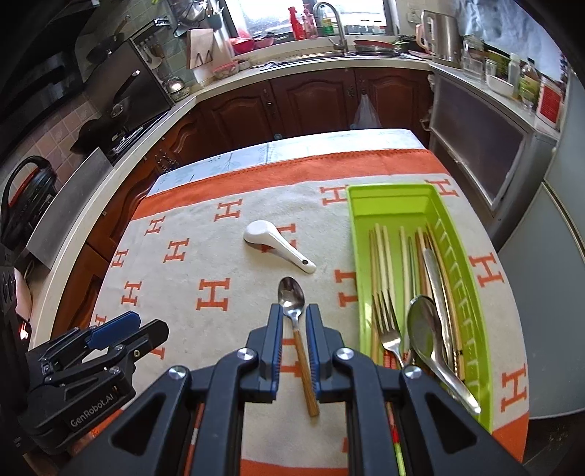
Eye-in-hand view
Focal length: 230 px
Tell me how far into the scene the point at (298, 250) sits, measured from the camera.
About 28 centimetres.
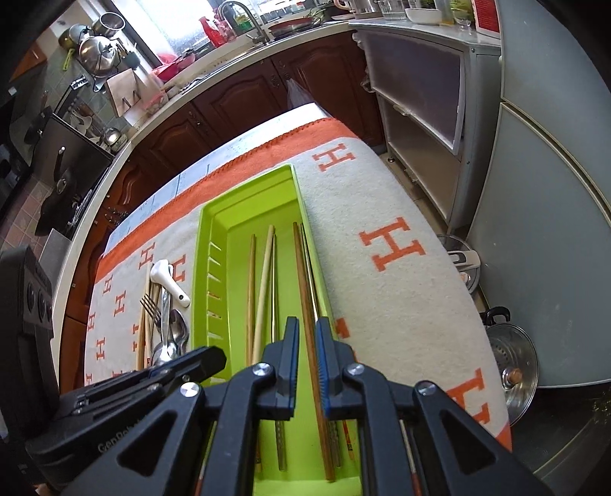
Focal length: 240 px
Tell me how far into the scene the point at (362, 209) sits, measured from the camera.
About 23 centimetres.
